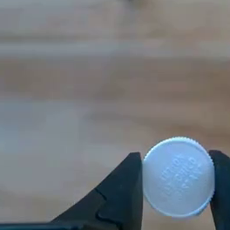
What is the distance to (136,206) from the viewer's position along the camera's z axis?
76mm

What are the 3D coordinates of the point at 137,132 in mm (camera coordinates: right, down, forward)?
(16, 12, 201)

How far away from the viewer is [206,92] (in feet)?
0.600

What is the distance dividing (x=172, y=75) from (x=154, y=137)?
0.044 m

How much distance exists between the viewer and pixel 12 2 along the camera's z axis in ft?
0.755

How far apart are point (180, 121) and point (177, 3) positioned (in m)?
0.080

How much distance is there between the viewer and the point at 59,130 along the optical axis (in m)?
0.222

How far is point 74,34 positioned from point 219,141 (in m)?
0.129

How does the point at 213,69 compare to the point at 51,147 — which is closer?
the point at 213,69

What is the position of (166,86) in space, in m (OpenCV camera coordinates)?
(0.035, -0.019, 0.192)

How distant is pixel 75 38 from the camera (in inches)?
8.40

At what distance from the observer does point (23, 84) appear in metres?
0.230

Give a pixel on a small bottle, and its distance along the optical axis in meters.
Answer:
(179, 177), 0.096 meters

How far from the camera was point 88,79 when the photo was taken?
0.693 ft

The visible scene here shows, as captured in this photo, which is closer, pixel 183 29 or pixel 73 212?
pixel 73 212

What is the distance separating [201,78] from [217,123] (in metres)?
0.031

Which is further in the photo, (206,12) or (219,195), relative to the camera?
(206,12)

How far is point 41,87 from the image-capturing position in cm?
22.5
